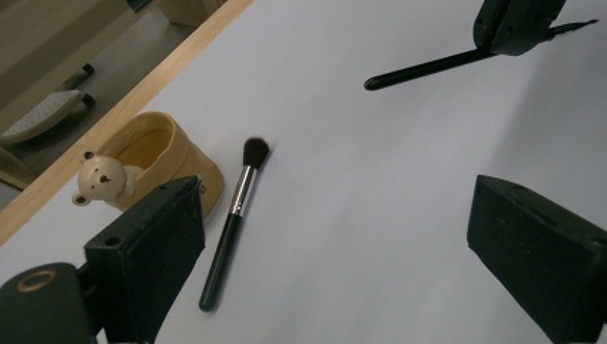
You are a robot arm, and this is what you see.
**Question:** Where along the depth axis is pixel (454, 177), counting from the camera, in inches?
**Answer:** Roughly 9 in

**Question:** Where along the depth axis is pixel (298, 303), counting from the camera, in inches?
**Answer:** Roughly 8 in

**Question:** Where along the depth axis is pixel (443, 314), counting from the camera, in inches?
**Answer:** Roughly 7 in

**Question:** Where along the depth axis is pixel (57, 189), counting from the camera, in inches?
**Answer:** Roughly 15 in

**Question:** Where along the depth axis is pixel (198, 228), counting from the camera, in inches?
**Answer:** Roughly 4 in

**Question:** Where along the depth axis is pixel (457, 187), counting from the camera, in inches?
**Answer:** Roughly 9 in

